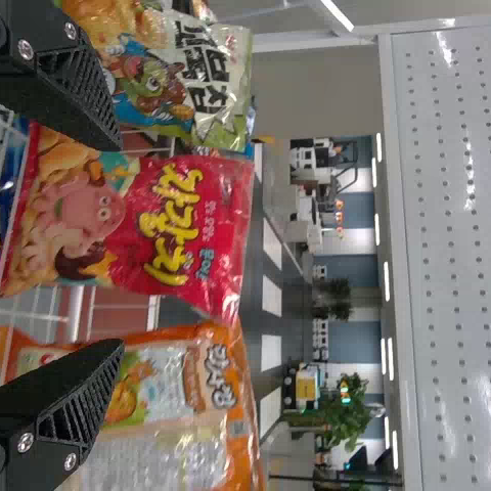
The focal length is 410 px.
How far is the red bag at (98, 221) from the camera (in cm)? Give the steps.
Physical size ≈ 20.5 cm
Edge pixels: (18, 210), (244, 241)
Apparent size = √((244 - 18)² + (241 - 210)²) = 228 px
Distance = focal length × physical size / apparent size = 410 × 20.5 / 228 = 36.9 cm
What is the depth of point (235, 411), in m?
0.37
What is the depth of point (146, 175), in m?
0.39
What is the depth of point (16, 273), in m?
0.35
